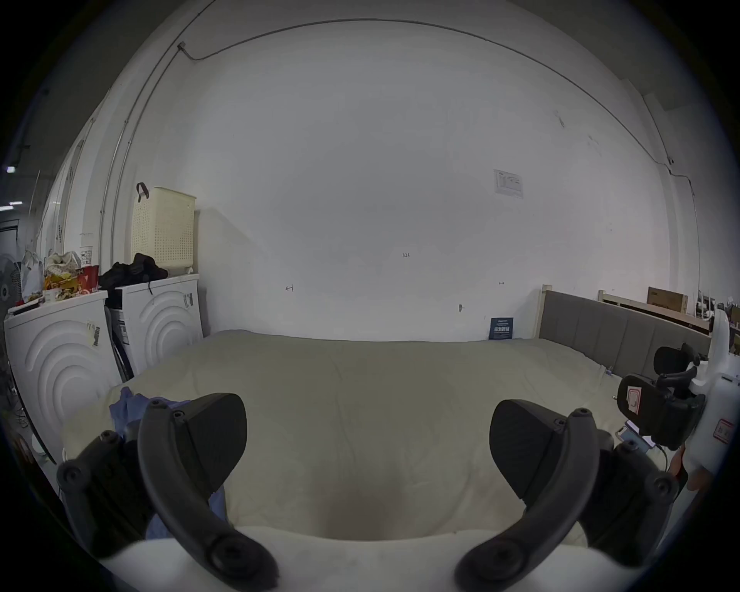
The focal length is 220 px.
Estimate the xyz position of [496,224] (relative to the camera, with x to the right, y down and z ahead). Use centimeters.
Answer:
(74.6, -42.9, 111.6)

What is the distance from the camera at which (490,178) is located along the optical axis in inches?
42.21

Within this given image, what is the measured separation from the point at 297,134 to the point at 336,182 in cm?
43.9

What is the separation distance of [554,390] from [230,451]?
0.91 meters

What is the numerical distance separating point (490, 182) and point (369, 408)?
1.34 m

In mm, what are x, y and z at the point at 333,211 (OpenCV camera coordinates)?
(-201, -463, 1119)

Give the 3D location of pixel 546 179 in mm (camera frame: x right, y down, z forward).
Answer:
(1226, -824, 1048)

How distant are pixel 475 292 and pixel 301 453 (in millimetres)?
1160

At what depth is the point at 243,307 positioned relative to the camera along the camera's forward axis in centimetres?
119.4

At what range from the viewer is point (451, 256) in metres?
1.15

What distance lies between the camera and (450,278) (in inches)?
45.92

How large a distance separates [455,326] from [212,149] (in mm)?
2001

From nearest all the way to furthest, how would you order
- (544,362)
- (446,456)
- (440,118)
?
(446,456) → (544,362) → (440,118)

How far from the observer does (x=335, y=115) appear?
102.1 cm

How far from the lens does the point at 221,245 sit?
1.14m

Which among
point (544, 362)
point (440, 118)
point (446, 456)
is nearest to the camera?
point (446, 456)

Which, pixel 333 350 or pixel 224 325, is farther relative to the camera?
pixel 224 325

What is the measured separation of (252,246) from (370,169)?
808mm

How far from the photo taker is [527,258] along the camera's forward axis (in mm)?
1143

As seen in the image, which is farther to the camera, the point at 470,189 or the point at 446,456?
the point at 470,189

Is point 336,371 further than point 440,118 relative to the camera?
No

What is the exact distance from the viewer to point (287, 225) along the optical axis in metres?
1.13

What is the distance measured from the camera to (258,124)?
101.6 cm
